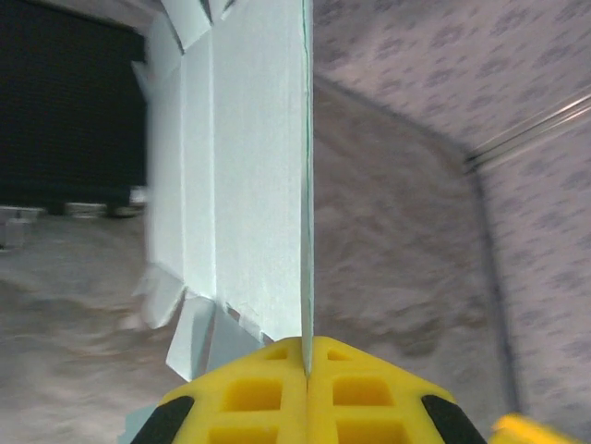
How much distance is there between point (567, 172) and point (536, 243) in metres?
0.144

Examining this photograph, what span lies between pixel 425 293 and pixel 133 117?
480mm

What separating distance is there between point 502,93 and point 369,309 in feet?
1.571

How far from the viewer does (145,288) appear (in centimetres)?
37.1

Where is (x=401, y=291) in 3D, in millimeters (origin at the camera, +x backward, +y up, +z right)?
(-554, -106, 155)

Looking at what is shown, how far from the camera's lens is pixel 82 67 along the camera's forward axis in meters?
0.345

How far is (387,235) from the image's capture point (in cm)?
57.9

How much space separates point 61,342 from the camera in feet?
1.054

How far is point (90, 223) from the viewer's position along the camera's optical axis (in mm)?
364

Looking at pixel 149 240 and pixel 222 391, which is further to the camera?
pixel 149 240

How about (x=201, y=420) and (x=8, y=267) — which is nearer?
(x=201, y=420)

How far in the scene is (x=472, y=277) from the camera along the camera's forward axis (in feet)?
2.152

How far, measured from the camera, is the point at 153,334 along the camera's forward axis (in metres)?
0.362

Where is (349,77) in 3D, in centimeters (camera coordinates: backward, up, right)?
(-63.5, 25.5, 8.7)

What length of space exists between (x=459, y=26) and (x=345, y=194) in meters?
0.305

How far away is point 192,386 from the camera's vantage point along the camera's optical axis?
6.7cm

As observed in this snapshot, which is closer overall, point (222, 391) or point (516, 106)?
point (222, 391)
